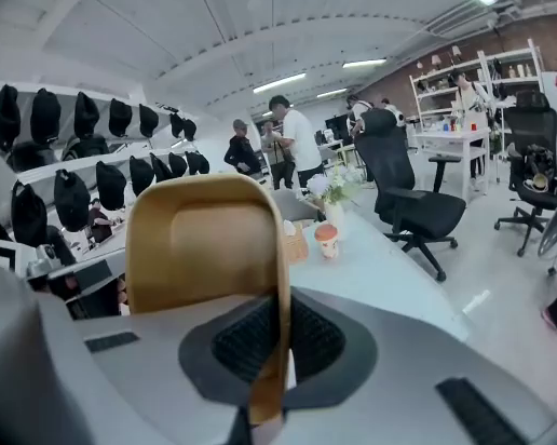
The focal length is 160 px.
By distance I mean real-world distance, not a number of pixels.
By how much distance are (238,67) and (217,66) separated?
477 millimetres

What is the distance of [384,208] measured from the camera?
1.044 m

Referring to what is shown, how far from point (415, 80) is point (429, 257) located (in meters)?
4.489

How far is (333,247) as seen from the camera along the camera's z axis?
22.56 inches

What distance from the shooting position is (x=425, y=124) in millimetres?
2797

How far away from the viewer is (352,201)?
242.1cm

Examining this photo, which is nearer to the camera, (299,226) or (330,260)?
(330,260)

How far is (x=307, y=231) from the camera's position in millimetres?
840

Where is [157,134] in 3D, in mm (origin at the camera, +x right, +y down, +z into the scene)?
(-1609, -1114, 1679)

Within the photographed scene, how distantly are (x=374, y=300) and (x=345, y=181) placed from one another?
361 millimetres

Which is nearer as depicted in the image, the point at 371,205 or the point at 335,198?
the point at 335,198

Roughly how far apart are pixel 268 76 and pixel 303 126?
9.584 feet

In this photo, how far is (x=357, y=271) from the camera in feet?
1.634

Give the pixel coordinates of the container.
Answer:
(206, 243)

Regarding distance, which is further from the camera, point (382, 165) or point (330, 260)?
point (382, 165)

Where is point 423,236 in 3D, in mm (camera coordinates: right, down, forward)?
(856, 98, 772)

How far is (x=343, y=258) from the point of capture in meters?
0.577

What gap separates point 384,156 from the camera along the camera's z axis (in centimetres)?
98.4
